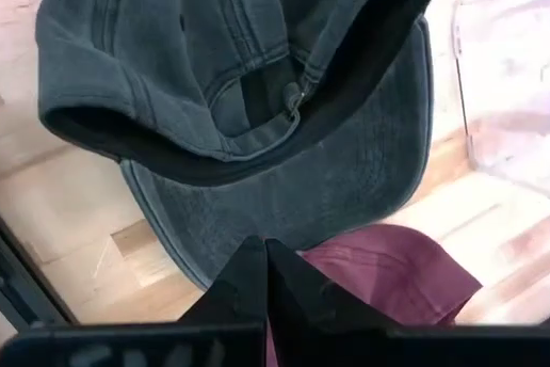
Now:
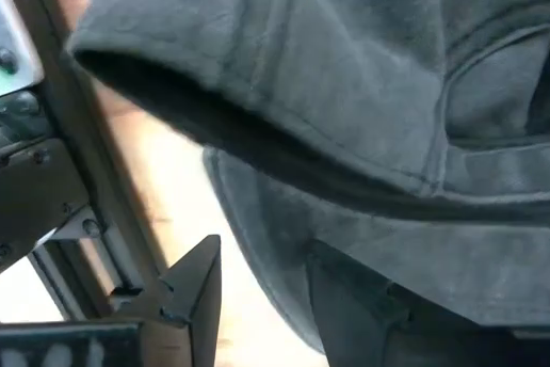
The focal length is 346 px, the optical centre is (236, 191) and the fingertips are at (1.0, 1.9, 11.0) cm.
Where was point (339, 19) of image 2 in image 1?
[156, 86]
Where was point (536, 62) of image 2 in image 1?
[239, 94]
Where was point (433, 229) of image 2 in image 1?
[236, 184]
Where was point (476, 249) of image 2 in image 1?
[258, 188]
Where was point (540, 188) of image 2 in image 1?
[267, 144]
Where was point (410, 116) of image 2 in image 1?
[205, 124]
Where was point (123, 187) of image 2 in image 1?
[11, 241]
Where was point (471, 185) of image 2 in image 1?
[241, 151]
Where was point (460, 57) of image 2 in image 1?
[210, 97]
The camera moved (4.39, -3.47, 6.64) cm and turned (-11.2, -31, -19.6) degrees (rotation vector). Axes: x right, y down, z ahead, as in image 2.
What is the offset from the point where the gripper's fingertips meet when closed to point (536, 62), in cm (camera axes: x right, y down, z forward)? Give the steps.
Match in image 1: (239, 94)
Lens distortion: small, but the point shifts too little to triangulate reliably
Estimated depth ≈ 9.2 cm
Right of the camera = (x - centre x) × depth / focal length = (536 - 236) × 9.2 / 346 = 8.0 cm
Down from the camera = (y - centre y) × depth / focal length = (62 - 191) × 9.2 / 346 = -3.4 cm
Offset = (right, down, depth) - fingertips = (8.0, -3.4, 9.2) - (1.0, 1.9, 11.0) = (7.0, -5.3, -1.8) cm
Is that point where the fingertips would close? no
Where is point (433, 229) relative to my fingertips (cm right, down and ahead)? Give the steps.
Match in image 1: (236, 184)
Lens distortion: small
Corrected for the turn = (236, 184) rotated by (11.2, 31, 19.6) degrees = (459, 145)
Shift in y = 145 - 229 = -84 px
Pixels from centre = 145 - 191 = -46 px
Depth = (focal length × move down - pixels from centre × move ahead) / shift = (346 × (-3.47) - (-46) × 6.64) / (-84) = (-1200.62 - (-305.44)) / (-84) = -895.18 / (-84) = 10.7 cm
Right of the camera = (x - centre x) × depth / focal length = (433 - 236) × 10.7 / 346 = 6.1 cm
Down from the camera = (y - centre y) × depth / focal length = (229 - 191) × 10.7 / 346 = 1.2 cm
Offset = (right, down, depth) - fingertips = (6.1, 1.2, 10.7) - (1.0, 1.9, 11.0) = (5.1, -0.7, -0.3) cm
Is that point where the fingertips would close? no
